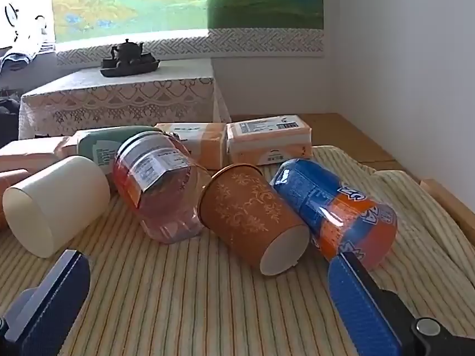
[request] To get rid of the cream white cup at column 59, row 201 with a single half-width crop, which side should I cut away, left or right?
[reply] left
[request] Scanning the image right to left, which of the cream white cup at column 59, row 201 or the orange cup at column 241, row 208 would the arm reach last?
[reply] the cream white cup
